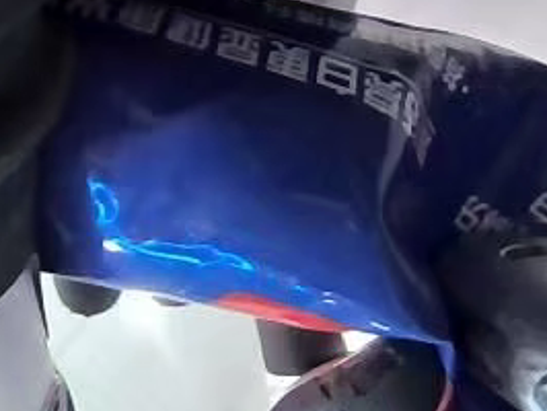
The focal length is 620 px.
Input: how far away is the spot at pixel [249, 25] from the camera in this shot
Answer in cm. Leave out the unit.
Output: 8.7
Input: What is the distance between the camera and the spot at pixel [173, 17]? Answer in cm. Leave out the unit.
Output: 8.4
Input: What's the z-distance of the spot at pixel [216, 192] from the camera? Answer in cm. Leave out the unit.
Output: 7.9
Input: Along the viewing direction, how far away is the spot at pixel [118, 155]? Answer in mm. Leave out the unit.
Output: 77
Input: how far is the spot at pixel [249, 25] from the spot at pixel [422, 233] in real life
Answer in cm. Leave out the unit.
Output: 3.8
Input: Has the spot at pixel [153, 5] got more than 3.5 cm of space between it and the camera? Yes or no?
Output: yes
